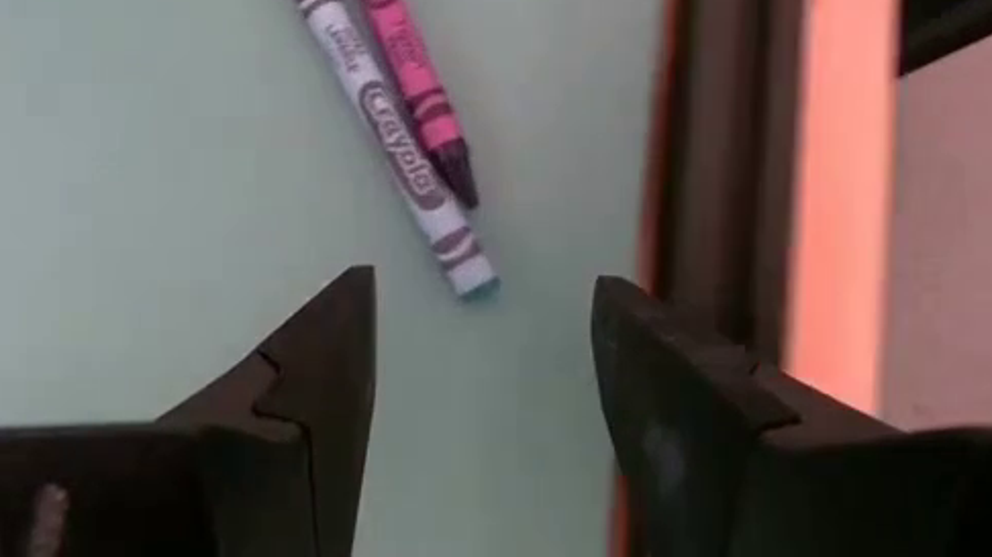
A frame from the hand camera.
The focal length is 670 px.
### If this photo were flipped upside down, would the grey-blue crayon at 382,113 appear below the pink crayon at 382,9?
no

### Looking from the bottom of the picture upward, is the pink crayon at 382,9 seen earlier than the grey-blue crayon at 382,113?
no

